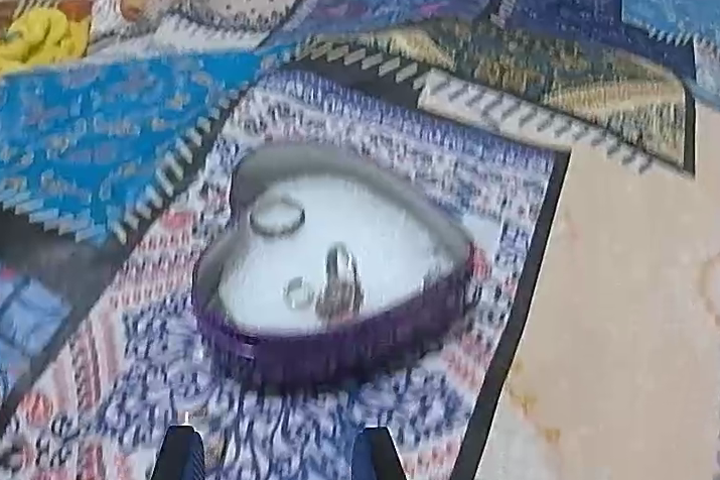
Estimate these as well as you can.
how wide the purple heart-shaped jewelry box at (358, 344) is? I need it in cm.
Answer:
9.1 centimeters.
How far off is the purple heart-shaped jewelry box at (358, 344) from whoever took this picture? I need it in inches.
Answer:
8.0 inches.
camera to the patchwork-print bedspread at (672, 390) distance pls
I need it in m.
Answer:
0.206 meters.
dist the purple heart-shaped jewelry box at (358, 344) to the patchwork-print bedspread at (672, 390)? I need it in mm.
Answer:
131 millimeters.
